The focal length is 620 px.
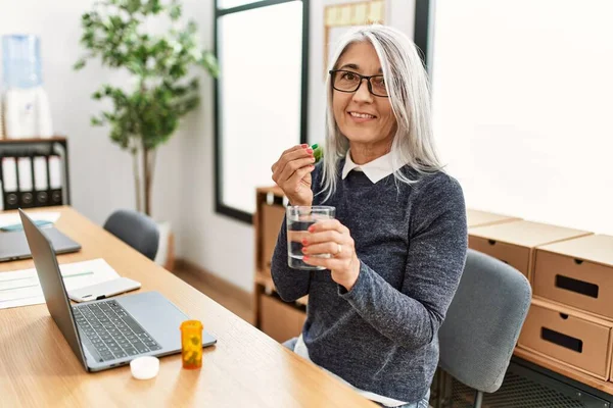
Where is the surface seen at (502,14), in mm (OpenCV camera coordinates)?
(729, -706, 2322)

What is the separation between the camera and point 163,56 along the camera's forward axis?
364cm

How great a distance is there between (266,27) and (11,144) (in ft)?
5.25

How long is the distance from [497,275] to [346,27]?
1662 mm

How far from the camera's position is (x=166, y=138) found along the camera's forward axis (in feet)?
12.5

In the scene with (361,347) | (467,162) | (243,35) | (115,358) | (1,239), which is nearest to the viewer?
(115,358)

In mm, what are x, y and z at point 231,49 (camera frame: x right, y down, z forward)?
(-469, -966, 3891)

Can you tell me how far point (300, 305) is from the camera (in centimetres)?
274

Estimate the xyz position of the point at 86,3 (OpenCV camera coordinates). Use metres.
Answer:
(-1.38, -1.26, 3.90)

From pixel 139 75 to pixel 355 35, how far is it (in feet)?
8.00

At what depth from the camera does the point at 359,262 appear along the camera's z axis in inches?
47.2

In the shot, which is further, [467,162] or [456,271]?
[467,162]

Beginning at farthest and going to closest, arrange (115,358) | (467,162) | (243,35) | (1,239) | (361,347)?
1. (243,35)
2. (467,162)
3. (1,239)
4. (361,347)
5. (115,358)

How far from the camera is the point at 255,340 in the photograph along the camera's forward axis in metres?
1.34

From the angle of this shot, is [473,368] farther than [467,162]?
No

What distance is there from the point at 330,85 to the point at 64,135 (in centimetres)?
289

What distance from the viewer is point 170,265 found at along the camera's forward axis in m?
4.15

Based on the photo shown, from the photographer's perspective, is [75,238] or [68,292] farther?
[75,238]

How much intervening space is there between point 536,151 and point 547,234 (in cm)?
38

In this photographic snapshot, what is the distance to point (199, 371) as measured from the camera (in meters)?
1.18

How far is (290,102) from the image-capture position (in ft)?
11.1

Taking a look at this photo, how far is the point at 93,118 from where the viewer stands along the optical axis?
370cm

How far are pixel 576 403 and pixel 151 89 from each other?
9.92ft
